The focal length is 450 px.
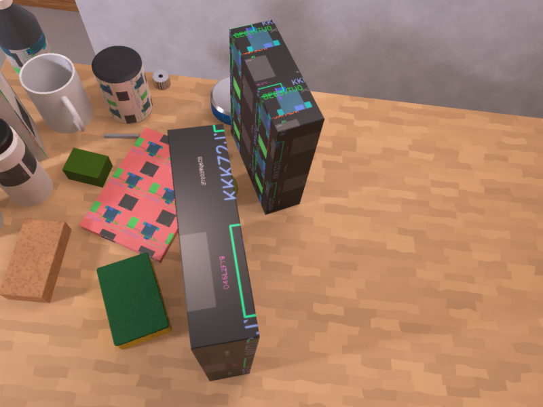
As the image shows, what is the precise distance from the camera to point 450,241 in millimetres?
711

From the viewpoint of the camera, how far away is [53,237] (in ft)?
2.086

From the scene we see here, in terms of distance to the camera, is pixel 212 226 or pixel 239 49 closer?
pixel 212 226

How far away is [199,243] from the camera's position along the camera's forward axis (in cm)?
37.9

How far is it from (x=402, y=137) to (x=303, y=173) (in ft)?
0.851

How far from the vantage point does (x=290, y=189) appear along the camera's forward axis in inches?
25.90

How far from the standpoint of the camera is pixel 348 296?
66.0 cm

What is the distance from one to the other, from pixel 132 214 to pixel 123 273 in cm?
10.3

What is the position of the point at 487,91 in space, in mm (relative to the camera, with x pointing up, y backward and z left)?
(303, -1228, -585)

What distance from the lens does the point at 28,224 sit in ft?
2.103

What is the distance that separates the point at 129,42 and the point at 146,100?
1.755 ft

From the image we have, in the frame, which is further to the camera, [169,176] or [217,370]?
[169,176]

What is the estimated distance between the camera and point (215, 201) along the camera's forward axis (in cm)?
39.6

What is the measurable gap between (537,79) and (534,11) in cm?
23.1

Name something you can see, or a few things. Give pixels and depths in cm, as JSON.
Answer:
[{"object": "can", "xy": [123, 84], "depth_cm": 67.3}, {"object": "mug", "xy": [60, 100], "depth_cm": 67.8}, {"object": "box", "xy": [36, 260], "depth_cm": 61.9}]

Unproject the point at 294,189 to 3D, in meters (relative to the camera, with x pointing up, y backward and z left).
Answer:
(0.020, -0.662, -0.033)

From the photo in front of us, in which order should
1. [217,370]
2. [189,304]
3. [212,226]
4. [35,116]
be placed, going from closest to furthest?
1. [189,304]
2. [212,226]
3. [217,370]
4. [35,116]

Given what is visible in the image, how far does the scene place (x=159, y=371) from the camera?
0.597 m
